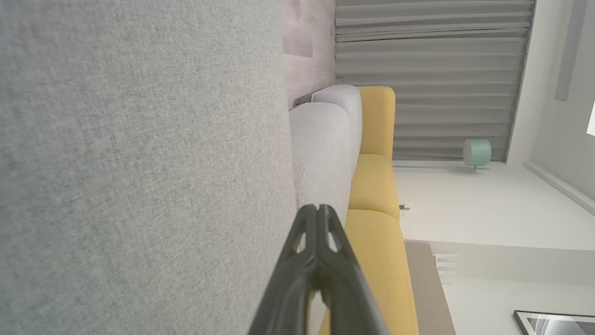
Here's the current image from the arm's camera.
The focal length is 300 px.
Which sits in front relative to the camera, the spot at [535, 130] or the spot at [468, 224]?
It looks like the spot at [468, 224] is nearer.
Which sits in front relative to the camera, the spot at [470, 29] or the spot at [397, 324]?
It looks like the spot at [397, 324] is nearer.
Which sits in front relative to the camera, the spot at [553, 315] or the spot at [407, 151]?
It looks like the spot at [553, 315] is nearer.
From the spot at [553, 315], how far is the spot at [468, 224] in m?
Straight line: 0.73 metres.
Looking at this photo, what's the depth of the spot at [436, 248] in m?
I'd estimate 1.93 metres.
